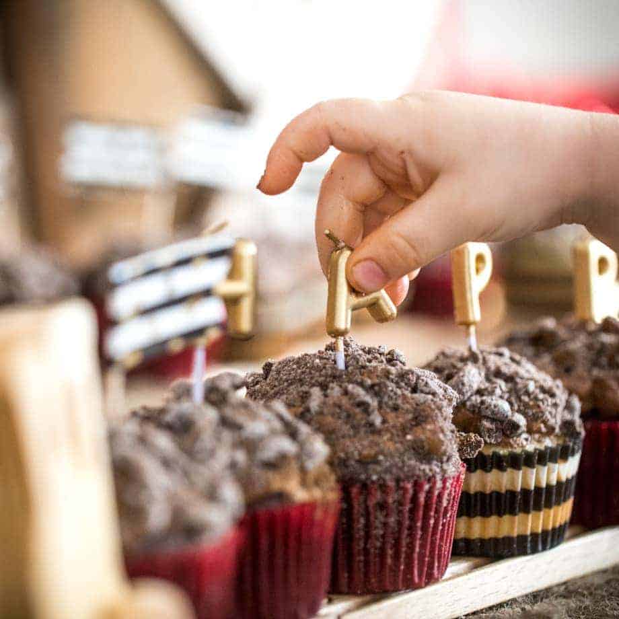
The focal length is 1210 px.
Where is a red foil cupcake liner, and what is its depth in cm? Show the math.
Position in the image: (394, 534)
Edges: (330, 589), (464, 471)
Size in pixels = √((464 - 330)² + (589 - 471)²) = 179 px
Physical size ≈ 5.6 cm
Distance = focal length · physical size / size in pixels = 1210 · 5.6 / 179 = 37.9 cm
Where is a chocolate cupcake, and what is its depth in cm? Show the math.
Position in the image: (378, 461)
Edges: (332, 346), (424, 584)
Size in pixels = √((424 - 332)² + (584 - 346)²) = 255 px
Physical size ≈ 7.9 cm
Distance = focal length · physical size / size in pixels = 1210 · 7.9 / 255 = 37.5 cm
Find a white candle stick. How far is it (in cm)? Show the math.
Position in the image: (198, 373)
Edges: (196, 404), (200, 344)
Size in pixels = √((200 - 196)² + (404 - 344)²) = 60 px
Physical size ≈ 1.8 cm
Distance = focal length · physical size / size in pixels = 1210 · 1.8 / 60 = 36.3 cm
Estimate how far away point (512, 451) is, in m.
0.41
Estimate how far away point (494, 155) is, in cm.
36.3
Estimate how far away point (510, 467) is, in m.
0.41
